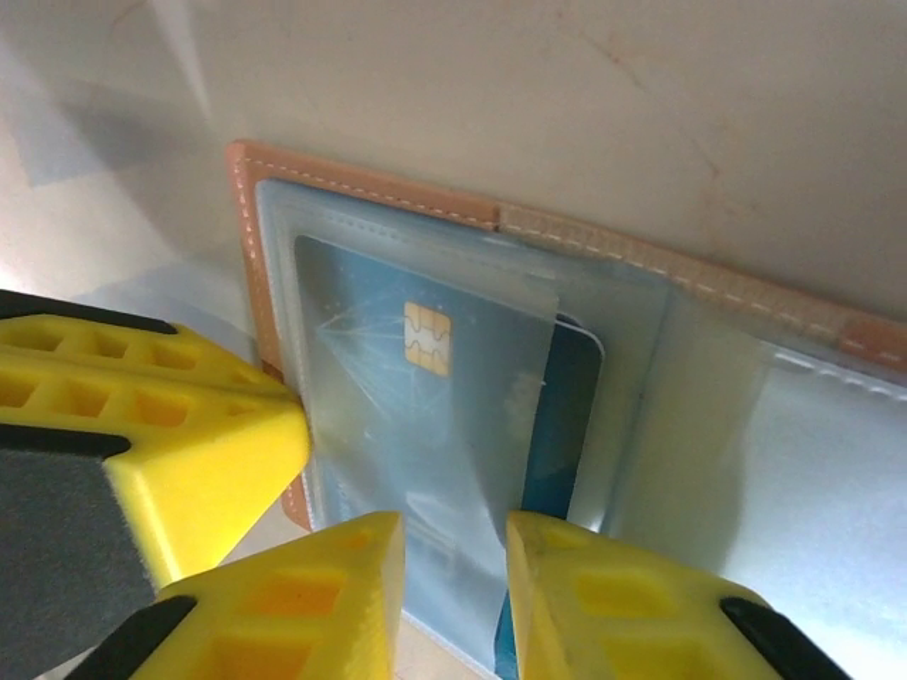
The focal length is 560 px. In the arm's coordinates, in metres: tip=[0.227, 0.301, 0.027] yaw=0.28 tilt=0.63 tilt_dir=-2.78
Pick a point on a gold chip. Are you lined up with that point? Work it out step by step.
Gold chip: pixel (425, 335)
Going straight down, the gripper lands at: (493, 500)
Error right in the picture ≈ -0.016 m
Error up in the picture ≈ 0.028 m
Picture right, in the arm's axes = (cos(yaw), sin(yaw)) = (cos(0.28), sin(0.28)) = (0.961, 0.276)
Picture up, in the arm's axes = (-sin(yaw), cos(yaw)) = (-0.276, 0.961)
Move = error right * picture right + error up * picture up = -0.016 * (0.961, 0.276) + 0.028 * (-0.276, 0.961) = (-0.023, 0.022) m
Goal = tip + move = (0.227, 0.301) + (-0.023, 0.022) = (0.204, 0.323) m
Distance to move = sqrt((-0.023)^2 + 0.022^2) = 0.032 m
Lined up (within 0.02 m)? 0.032 >= 0.02, so no
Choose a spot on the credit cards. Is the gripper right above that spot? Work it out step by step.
Credit cards: pixel (573, 404)
Going straight down, the gripper lands at: (493, 500)
Error right in the picture ≈ 0.012 m
Error up in the picture ≈ 0.026 m
Picture right, in the arm's axes = (cos(yaw), sin(yaw)) = (cos(0.28), sin(0.28)) = (0.961, 0.276)
Picture up, in the arm's axes = (-sin(yaw), cos(yaw)) = (-0.276, 0.961)
Move = error right * picture right + error up * picture up = 0.012 * (0.961, 0.276) + 0.026 * (-0.276, 0.961) = (0.004, 0.028) m
Goal = tip + move = (0.227, 0.301) + (0.004, 0.028) = (0.231, 0.329) m
Distance to move = sqrt(0.004^2 + 0.028^2) = 0.028 m
Lined up (within 0.02 m)? 0.028 >= 0.02, so no
